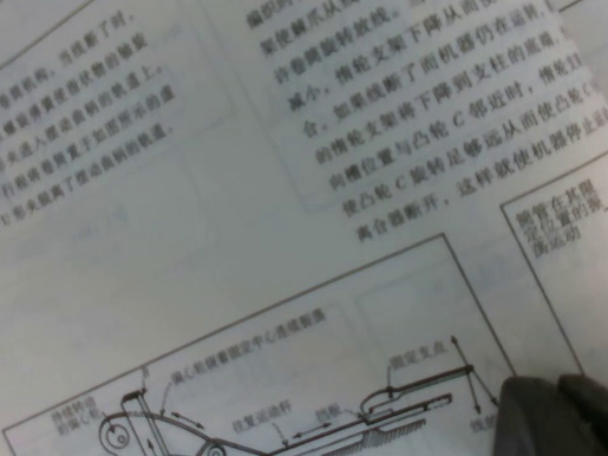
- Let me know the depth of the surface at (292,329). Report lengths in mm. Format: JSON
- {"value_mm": 116}
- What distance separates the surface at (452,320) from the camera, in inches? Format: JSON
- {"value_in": 4.4}
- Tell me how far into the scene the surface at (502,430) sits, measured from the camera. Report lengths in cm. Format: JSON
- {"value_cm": 11.0}
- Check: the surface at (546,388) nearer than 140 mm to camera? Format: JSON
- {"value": true}
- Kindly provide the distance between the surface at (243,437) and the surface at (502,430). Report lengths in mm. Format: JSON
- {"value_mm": 41}
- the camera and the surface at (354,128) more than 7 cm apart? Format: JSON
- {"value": true}
